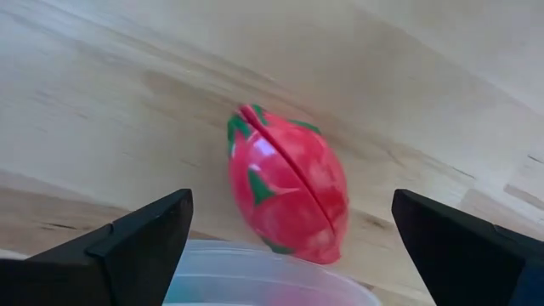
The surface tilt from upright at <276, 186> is 64 deg.
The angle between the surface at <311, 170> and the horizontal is 41 deg.
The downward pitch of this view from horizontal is 71 deg.
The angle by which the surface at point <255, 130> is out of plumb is 40 deg.
